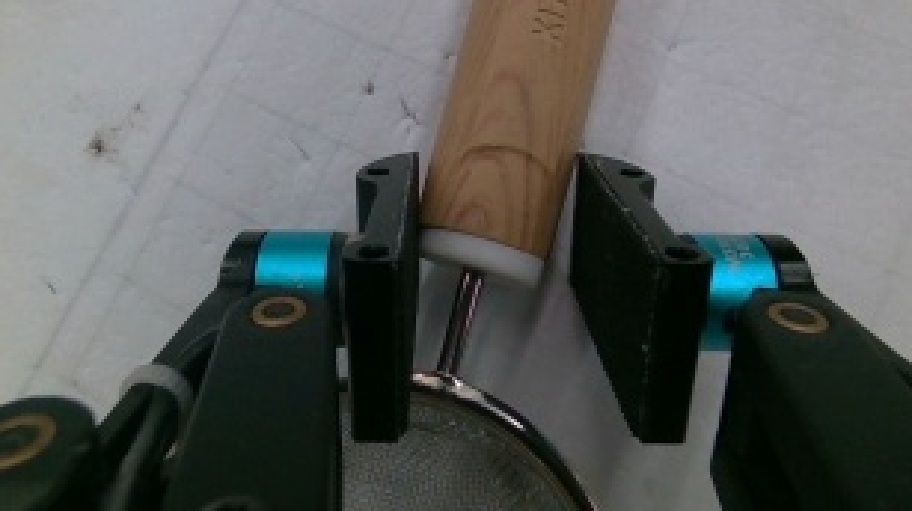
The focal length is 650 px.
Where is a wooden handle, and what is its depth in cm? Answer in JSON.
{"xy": [518, 105], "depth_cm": 8.9}
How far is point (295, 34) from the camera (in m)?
0.12
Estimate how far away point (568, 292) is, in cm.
11.1
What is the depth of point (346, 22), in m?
0.12
